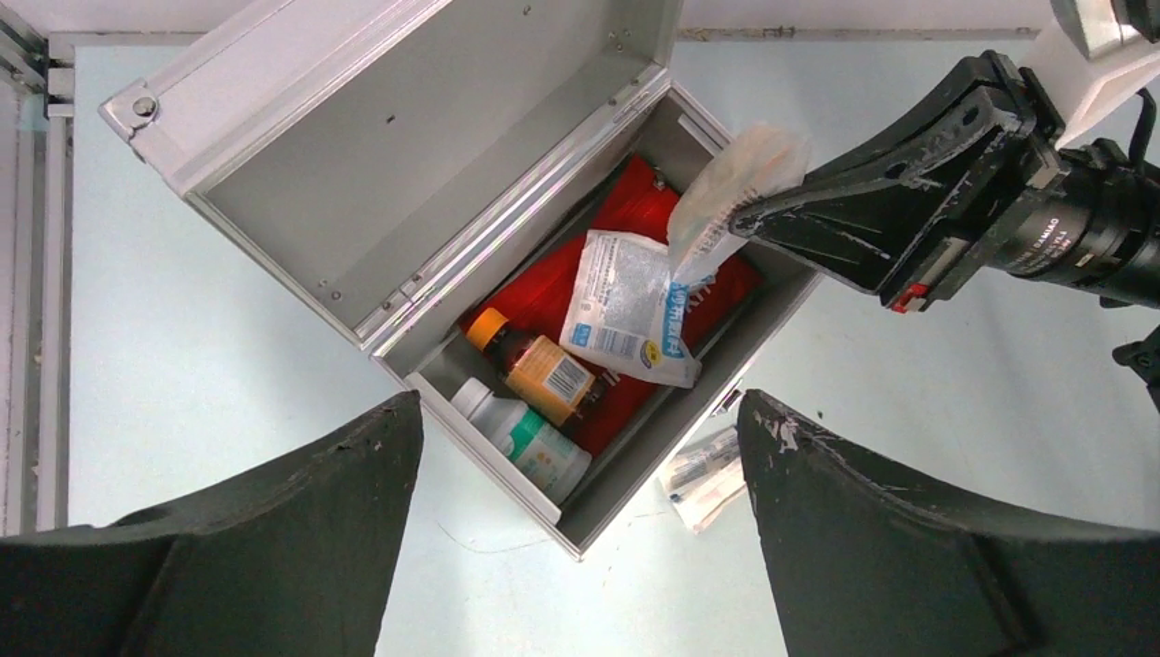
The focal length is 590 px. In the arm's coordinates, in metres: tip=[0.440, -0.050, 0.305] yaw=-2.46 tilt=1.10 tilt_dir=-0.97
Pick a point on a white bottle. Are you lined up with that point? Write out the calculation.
White bottle: pixel (545, 455)
Going straight down, the gripper lands at: (527, 440)
Offset right in the picture ≈ 0.012 m
Offset up in the picture ≈ -0.008 m
Picture right, in the arm's axes = (cos(yaw), sin(yaw)) = (cos(-2.46), sin(-2.46)) = (-0.777, -0.630)
Picture up, in the arm's axes = (-sin(yaw), cos(yaw)) = (0.630, -0.777)
Move = offset right × picture right + offset up × picture up = 0.012 × (-0.777, -0.630) + (-0.008) × (0.630, -0.777) = (-0.014, -0.001) m
New position = tip + move = (0.440, -0.050) + (-0.014, -0.001) = (0.426, -0.051) m
Distance to move = √((-0.014)² + (-0.001)²) = 0.014 m
Lined up (within 0.02 m)? 0.014 < 0.02, so yes
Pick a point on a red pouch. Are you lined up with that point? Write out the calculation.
Red pouch: pixel (534, 300)
Going straight down, the gripper lands at: (527, 440)
Offset right in the picture ≈ 0.005 m
Offset up in the picture ≈ 0.099 m
Picture right, in the arm's axes = (cos(yaw), sin(yaw)) = (cos(-2.46), sin(-2.46)) = (-0.777, -0.630)
Picture up, in the arm's axes = (-sin(yaw), cos(yaw)) = (0.630, -0.777)
Move = offset right × picture right + offset up × picture up = 0.005 × (-0.777, -0.630) + 0.099 × (0.630, -0.777) = (0.058, -0.080) m
New position = tip + move = (0.440, -0.050) + (0.058, -0.080) = (0.498, -0.130) m
Distance to move = √(0.058² + (-0.080)²) = 0.099 m
Lined up (within 0.02 m)? 0.099 ≥ 0.02, so no
